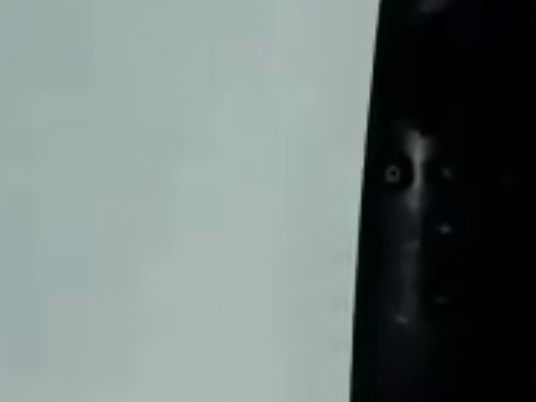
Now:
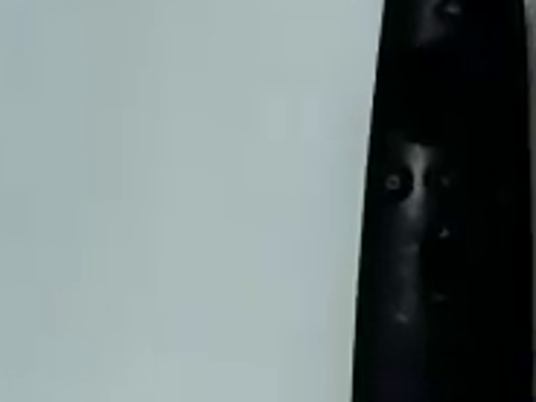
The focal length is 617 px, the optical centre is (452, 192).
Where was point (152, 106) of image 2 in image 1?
hidden
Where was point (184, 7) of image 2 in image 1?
out of view
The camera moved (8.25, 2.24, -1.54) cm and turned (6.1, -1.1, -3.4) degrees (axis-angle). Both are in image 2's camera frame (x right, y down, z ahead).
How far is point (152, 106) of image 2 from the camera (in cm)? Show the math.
In image 1: hidden, so can't triangulate
Estimated depth ≈ 16.2 cm
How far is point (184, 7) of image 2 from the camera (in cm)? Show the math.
In image 1: out of view, so can't triangulate
Estimated depth ≈ 17.5 cm
